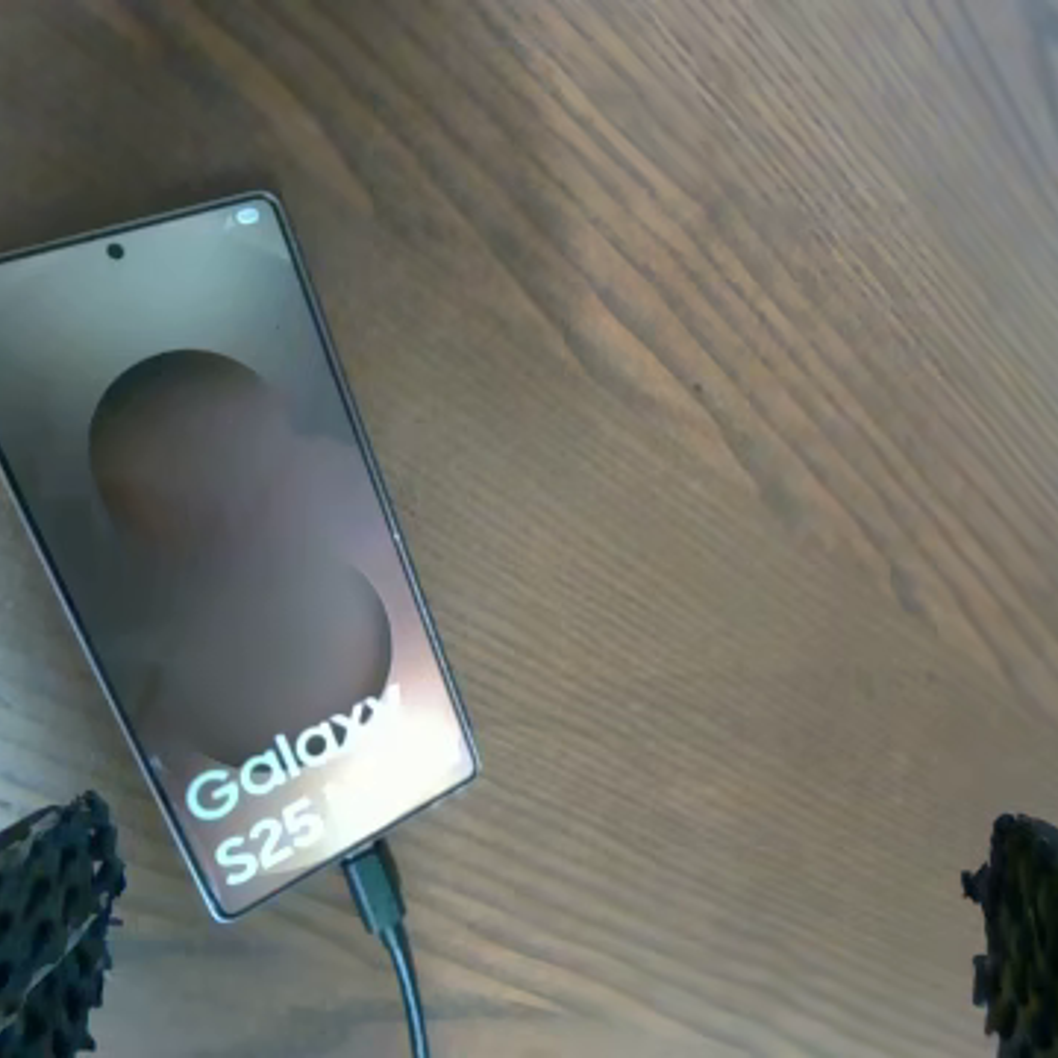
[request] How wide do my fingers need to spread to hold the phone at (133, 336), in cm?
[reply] Close to 7.8 centimeters.
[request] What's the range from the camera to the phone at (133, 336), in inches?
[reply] It's roughly 8.3 inches from the lens.
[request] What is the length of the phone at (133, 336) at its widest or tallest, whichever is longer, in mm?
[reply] My estimate is 161 millimeters.
